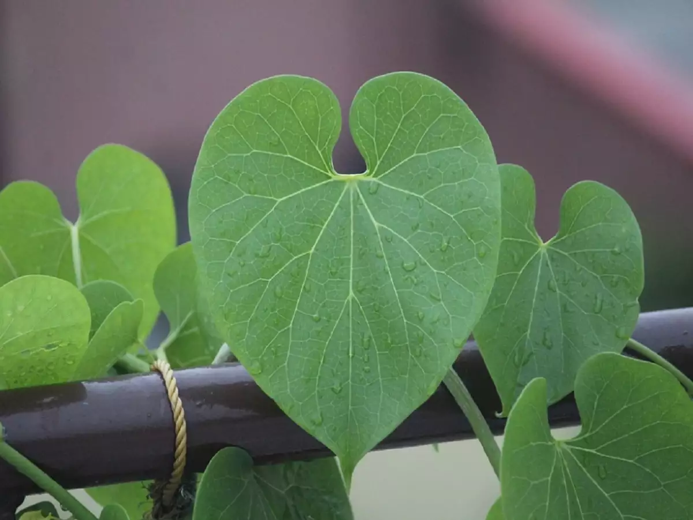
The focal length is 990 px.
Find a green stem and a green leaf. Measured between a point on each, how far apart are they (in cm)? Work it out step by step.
Green stem: pixel (474, 418), depth: about 28.9 cm
Green leaf: pixel (347, 247), depth: about 25.7 cm
Gap across the image: about 6.2 cm
Depth gap = 28.9 - 25.7 = 3.2 cm
Distance = sqrt(gap across the image^2 + depth gap^2) = sqrt(6.2^2 + 3.2^2) = 7.0 cm
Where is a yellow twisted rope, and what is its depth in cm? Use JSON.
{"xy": [179, 432], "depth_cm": 27.4}
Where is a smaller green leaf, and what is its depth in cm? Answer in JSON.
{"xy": [558, 287], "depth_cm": 30.7}
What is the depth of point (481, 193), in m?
0.256
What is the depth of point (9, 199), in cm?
36.0
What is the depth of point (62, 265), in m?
0.374
